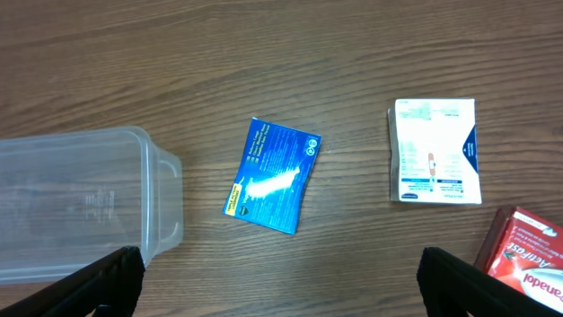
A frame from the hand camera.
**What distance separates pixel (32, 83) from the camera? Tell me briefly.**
Depth: 40.6 cm.

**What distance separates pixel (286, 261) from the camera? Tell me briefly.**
About 33.2 cm from the camera.

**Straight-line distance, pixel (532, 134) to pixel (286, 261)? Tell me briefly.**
Close to 31.3 cm.

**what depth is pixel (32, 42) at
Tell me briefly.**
About 41.8 cm from the camera.

